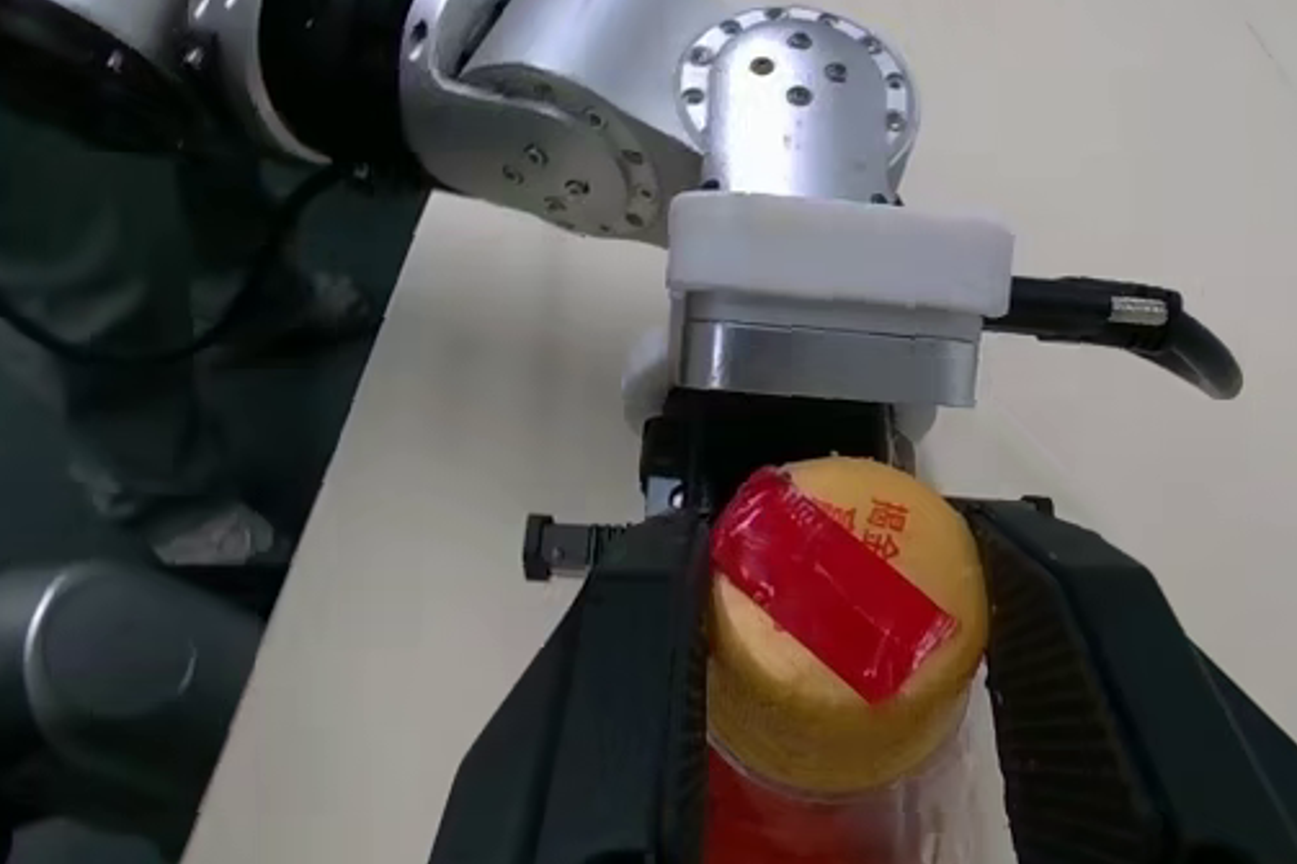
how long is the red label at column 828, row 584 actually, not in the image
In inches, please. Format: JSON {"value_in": 0.9}
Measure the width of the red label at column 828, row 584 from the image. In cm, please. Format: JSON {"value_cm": 1.2}
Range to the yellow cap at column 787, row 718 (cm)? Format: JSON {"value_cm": 8.8}
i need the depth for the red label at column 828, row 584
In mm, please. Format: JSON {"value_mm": 89}
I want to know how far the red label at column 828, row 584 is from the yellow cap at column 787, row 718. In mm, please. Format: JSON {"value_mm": 12}
